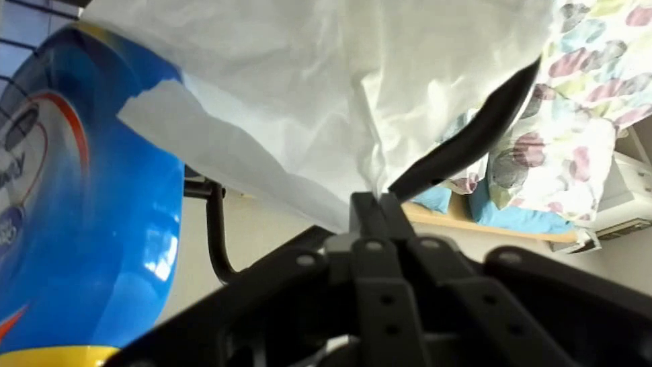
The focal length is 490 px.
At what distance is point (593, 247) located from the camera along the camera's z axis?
251.6cm

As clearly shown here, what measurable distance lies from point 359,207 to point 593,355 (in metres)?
0.071

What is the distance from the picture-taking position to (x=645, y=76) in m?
1.766

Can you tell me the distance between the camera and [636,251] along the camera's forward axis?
2.549 metres

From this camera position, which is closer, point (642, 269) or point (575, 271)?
point (575, 271)

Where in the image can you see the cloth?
[270,33]

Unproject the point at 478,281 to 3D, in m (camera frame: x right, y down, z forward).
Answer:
(0.032, 0.021, 0.108)

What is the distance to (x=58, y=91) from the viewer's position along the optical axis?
0.655 feet

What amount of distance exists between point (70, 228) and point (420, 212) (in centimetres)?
149.2

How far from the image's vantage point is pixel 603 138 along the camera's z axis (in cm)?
196.0

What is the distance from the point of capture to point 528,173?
170.4cm

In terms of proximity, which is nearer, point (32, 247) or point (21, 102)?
point (32, 247)

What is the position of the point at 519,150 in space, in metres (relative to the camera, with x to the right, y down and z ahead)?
(0.639, -0.113, 1.695)

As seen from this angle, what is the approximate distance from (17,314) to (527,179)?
171.9cm

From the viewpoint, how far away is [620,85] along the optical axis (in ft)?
5.878

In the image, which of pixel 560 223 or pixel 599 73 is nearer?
pixel 599 73

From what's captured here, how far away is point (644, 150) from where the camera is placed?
8.285ft

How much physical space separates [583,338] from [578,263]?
2684 mm
